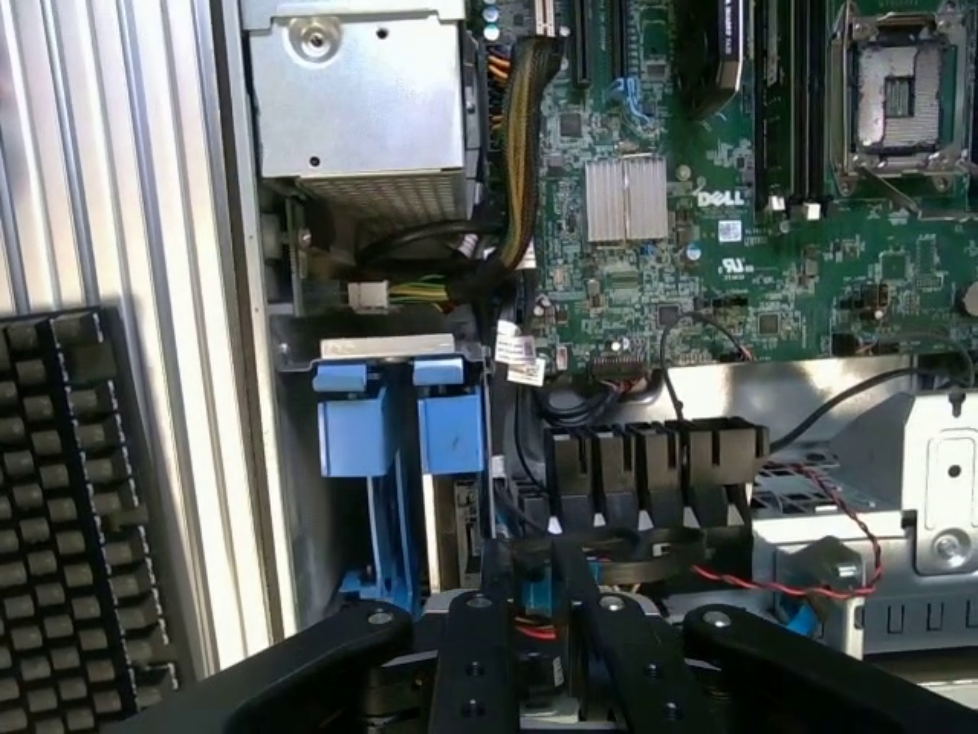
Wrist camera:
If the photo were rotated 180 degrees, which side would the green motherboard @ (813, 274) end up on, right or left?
Left.
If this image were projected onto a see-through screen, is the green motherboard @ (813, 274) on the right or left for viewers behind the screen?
Left.
